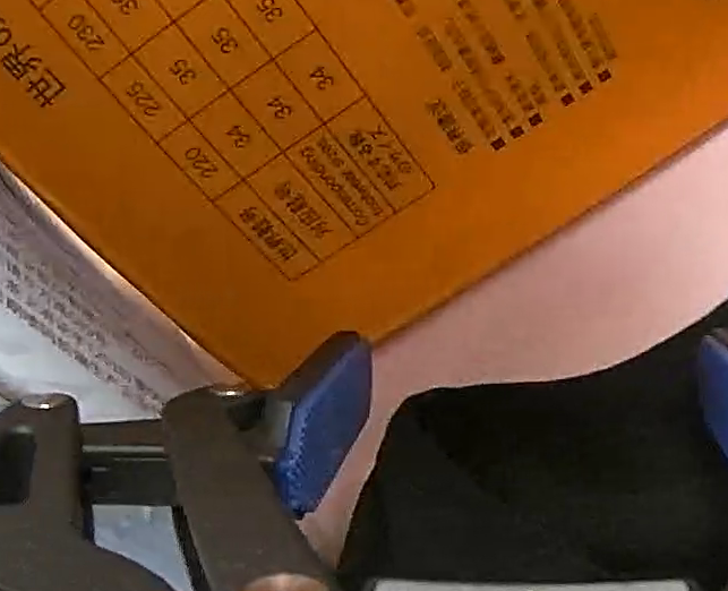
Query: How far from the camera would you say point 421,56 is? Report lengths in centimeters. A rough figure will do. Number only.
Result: 17
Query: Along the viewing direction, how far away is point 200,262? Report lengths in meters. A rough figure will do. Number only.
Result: 0.19
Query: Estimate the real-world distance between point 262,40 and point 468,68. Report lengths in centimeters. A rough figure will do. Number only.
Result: 4
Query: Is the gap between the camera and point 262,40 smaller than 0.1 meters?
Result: No.
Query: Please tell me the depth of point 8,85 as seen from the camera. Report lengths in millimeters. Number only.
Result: 147
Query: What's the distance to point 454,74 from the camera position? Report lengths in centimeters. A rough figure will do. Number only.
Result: 17
